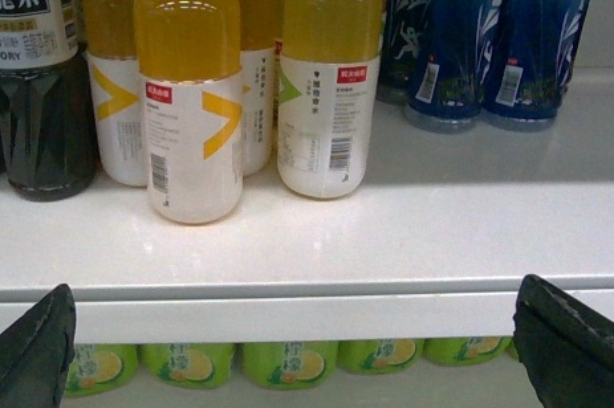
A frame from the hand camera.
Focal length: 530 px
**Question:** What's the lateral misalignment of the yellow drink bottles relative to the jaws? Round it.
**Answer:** Left: 4 cm.

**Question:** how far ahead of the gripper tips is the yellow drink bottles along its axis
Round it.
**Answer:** 21 cm.

